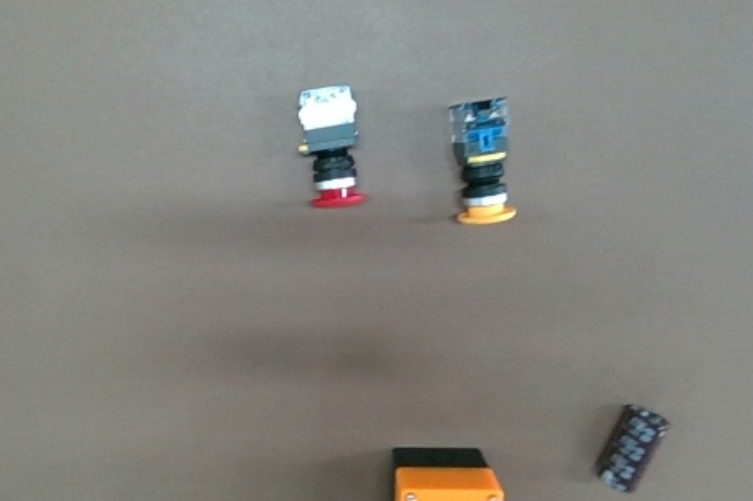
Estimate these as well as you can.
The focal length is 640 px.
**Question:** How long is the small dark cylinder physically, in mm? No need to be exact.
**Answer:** 65

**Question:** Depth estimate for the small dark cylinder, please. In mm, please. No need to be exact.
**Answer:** 481

